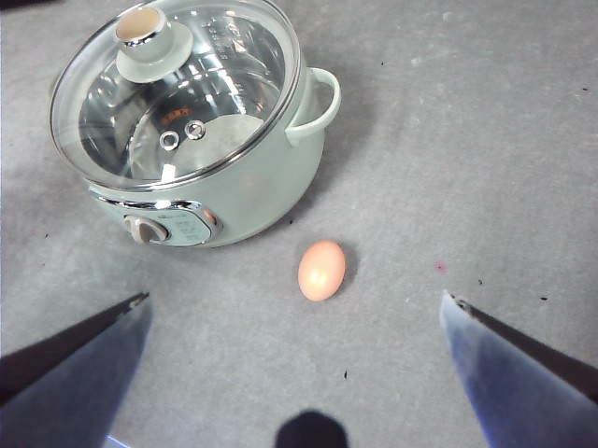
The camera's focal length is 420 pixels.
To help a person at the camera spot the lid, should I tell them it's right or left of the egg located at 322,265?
Left
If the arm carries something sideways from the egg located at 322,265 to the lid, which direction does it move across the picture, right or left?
Left
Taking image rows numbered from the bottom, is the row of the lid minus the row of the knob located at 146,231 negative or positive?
Positive
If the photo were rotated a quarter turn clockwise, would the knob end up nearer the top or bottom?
Top
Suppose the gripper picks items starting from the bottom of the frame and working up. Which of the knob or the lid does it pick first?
The knob
